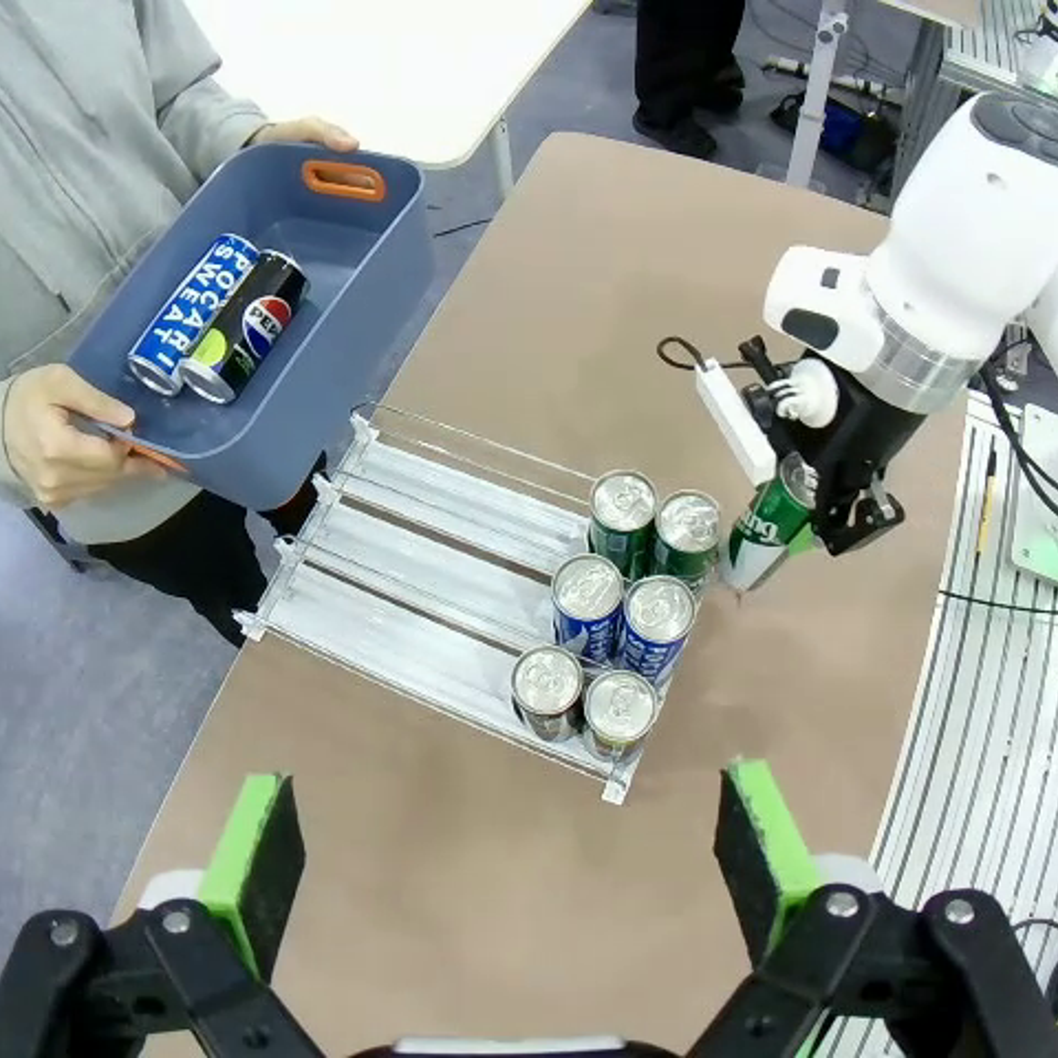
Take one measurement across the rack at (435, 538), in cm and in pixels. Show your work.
True size ~ 26.0 cm
Opposite edges: (431, 706), (543, 462)
Apparent size = sqrt((543 - 431)**2 + (706 - 462)**2) = 268 px
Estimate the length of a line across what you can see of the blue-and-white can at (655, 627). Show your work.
True size ~ 4.5 cm
Opposite edges: (625, 615), (684, 640)
Apparent size = sqrt((684 - 625)**2 + (640 - 615)**2) = 64 px
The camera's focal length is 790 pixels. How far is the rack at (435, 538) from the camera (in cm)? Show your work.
Distance from the camera = focal length * true size / apparent size = 790 * 26.0 / 268 = 76.6 cm
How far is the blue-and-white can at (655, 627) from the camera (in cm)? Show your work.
Distance from the camera = focal length * true size / apparent size = 790 * 4.5 / 64 = 55.5 cm
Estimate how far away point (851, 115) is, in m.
2.222
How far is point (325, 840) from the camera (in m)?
0.639
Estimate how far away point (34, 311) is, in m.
0.530
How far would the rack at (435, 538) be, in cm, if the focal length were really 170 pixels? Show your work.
Distance from the camera = focal length * true size / apparent size = 170 * 26.0 / 268 = 16.5 cm
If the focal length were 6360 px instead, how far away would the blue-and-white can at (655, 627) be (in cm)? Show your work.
Distance from the camera = focal length * true size / apparent size = 6360 * 4.5 / 64 = 447.2 cm
